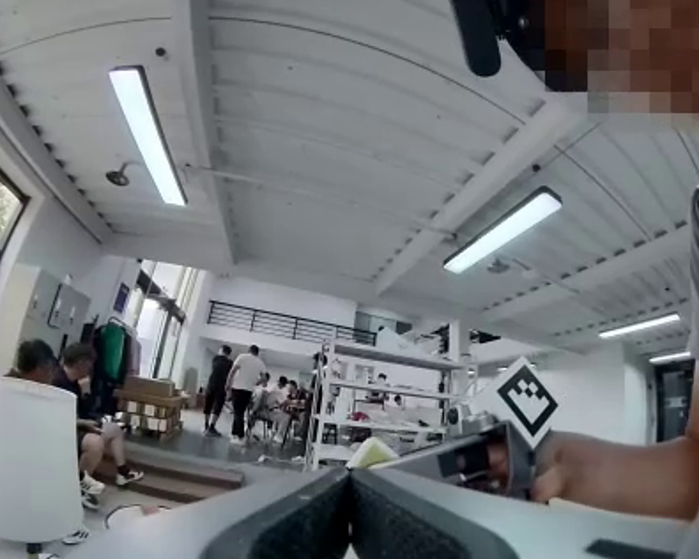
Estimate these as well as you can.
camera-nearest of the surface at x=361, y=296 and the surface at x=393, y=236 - the surface at x=393, y=236
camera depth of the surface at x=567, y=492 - 0.5 feet
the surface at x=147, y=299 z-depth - 14.4 feet
